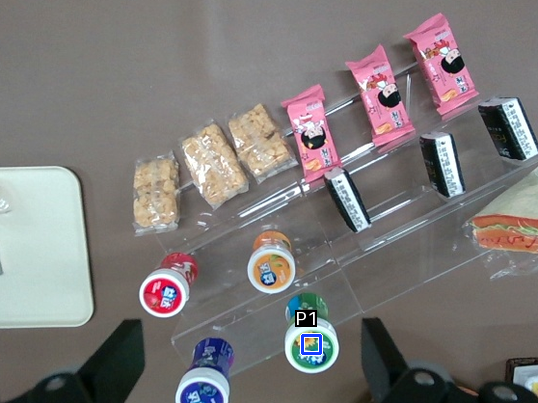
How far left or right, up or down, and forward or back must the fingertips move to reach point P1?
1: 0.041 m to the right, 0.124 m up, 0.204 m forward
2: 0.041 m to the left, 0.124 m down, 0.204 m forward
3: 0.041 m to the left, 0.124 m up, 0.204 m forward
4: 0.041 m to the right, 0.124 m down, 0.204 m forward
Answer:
4: 0.041 m to the right, 0.124 m down, 0.204 m forward
